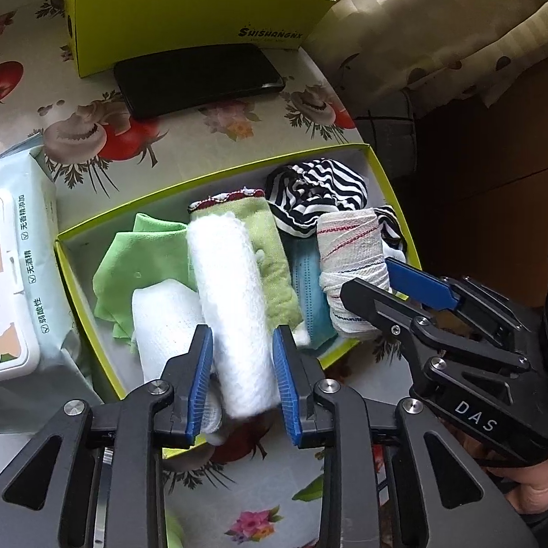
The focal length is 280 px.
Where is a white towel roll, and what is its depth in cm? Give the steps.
Location: (220, 247)
Opposite edges: (206, 321), (265, 307)
Span in the image = sqrt((265 - 206)^2 + (321 - 307)^2) = 61 px
True span: about 2.9 cm
Depth = focal length * true span / span in the image = 280 * 2.9 / 61 = 13.3 cm
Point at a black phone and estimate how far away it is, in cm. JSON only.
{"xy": [167, 82], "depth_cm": 20.4}
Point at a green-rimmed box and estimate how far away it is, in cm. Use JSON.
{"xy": [81, 246], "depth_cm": 15.3}
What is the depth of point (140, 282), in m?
0.159
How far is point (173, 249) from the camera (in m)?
0.151
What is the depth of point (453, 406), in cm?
7.0
